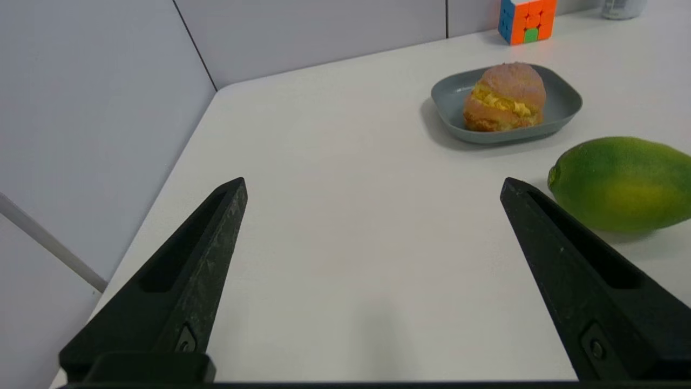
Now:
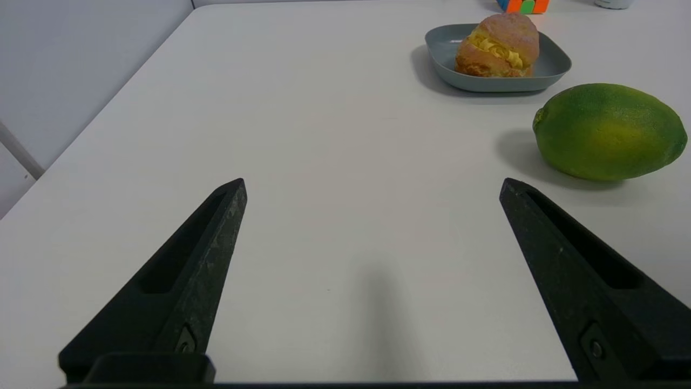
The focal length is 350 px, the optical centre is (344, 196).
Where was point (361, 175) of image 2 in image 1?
[385, 253]
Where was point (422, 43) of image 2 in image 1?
[429, 97]
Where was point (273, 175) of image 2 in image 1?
[303, 264]
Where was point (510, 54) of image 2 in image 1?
[516, 105]
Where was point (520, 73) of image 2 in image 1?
[530, 120]
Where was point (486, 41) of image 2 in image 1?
[490, 96]
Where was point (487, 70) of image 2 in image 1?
[495, 123]
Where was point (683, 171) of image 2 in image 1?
out of view
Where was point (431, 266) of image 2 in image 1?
[463, 350]
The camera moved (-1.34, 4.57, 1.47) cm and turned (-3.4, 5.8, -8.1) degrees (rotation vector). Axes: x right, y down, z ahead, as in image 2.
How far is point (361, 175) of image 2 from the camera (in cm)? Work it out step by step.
Same point in image 1: (385, 253)
Lens distortion: small
Corrected for the turn = (385, 253) rotated by (3.4, -5.8, 8.1) degrees = (342, 234)
Shift in y = 234 - 175 = 59 px
Pixels from centre = 234 - 196 = 38 px
Depth = (focal length * move down - pixels from centre * move ahead) / shift = (350 * 4.57 - 38 * 1.47) / 59 = (1599.5 - 55.86) / 59 = 1543.64 / 59 = 26.2 cm
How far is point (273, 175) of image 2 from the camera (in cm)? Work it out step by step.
Same point in image 1: (303, 264)
Lens distortion: small
Corrected for the turn = (303, 264) rotated by (3.4, -5.8, 8.1) degrees = (259, 235)
Shift in y = 235 - 175 = 60 px
Pixels from centre = 235 - 196 = 39 px
Depth = (focal length * move down - pixels from centre * move ahead) / shift = (350 * 4.57 - 39 * 1.47) / 60 = (1599.5 - 57.33) / 60 = 1542.17 / 60 = 25.7 cm
